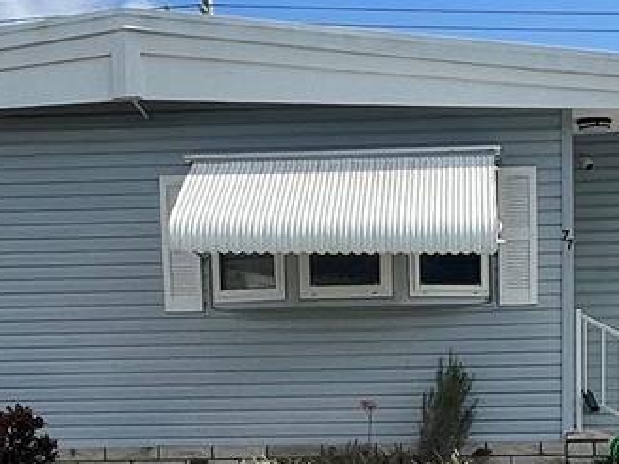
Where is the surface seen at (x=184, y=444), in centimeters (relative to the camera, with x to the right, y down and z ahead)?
(-89, 156, 637)

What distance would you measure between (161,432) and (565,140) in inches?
141

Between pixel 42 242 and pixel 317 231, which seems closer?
pixel 317 231

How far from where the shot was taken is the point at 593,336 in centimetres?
689

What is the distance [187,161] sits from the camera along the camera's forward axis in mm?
6393

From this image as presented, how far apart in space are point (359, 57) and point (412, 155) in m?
0.74

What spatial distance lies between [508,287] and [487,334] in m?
0.37

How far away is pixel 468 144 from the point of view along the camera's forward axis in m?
6.05

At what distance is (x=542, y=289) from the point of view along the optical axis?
5.99 m

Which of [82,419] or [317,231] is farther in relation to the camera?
[82,419]

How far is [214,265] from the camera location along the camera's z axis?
634 centimetres

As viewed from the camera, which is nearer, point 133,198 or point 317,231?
point 317,231

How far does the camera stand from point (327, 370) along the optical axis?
6.24m

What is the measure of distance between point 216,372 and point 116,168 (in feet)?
5.35

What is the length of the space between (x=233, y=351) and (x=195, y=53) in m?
2.08

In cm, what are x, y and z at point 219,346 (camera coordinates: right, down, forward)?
(-62, 84, 637)

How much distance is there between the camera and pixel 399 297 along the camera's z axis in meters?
6.10

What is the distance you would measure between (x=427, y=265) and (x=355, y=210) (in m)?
0.92

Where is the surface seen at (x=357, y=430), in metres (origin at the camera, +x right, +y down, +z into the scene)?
(0.36, 1.45, 6.20)

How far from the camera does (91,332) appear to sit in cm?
650

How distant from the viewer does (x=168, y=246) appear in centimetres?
589
